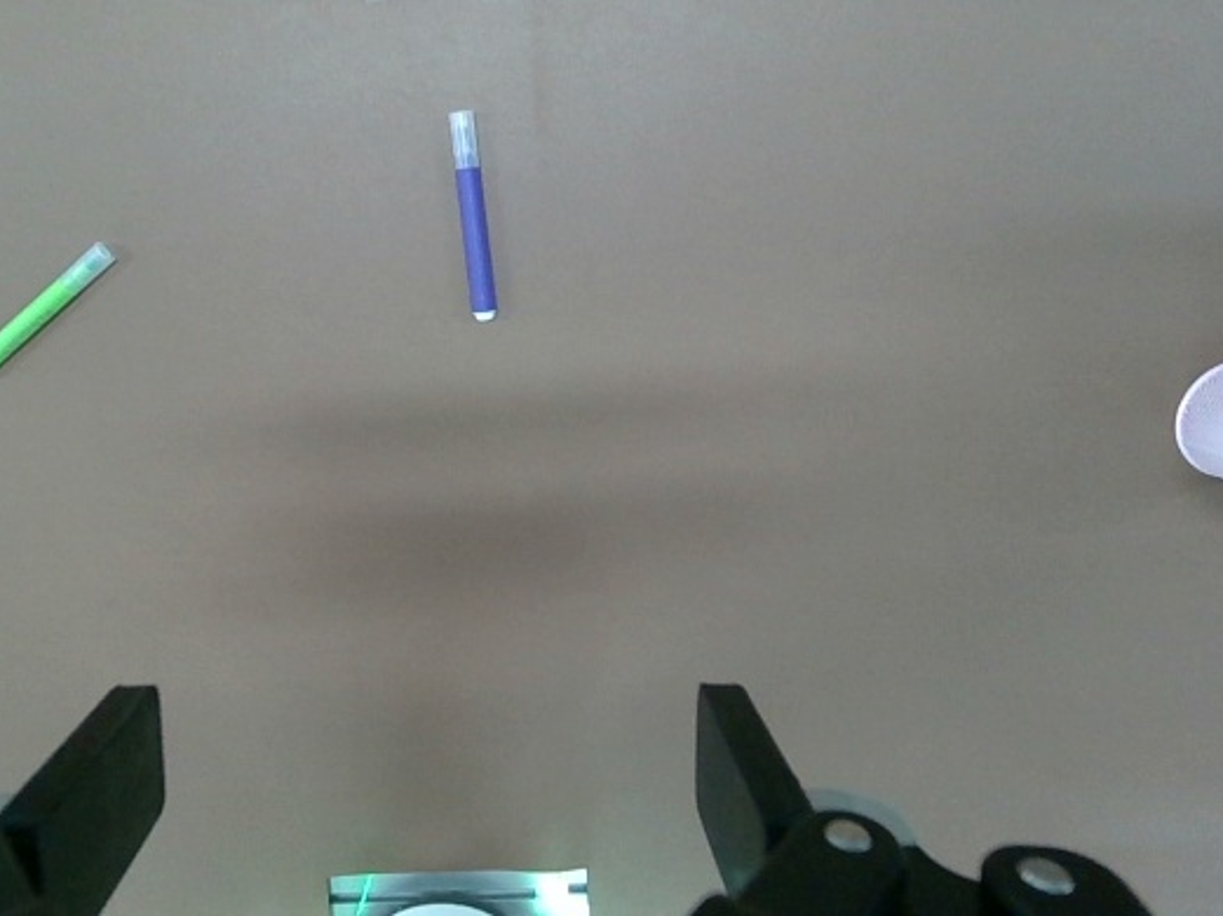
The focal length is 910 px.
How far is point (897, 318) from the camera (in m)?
0.585
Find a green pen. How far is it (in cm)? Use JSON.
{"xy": [92, 264], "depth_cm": 59.2}
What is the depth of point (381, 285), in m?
0.593
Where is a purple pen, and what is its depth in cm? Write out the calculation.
Location: (463, 123)
Opposite edges: (460, 111), (485, 320)
Size in the image = sqrt((485 - 460)^2 + (320 - 111)^2) = 210 px
True size: about 13.2 cm
Depth = focal length * true size / size in the image = 910 * 13.2 / 210 = 57.2 cm
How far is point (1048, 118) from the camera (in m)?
0.556
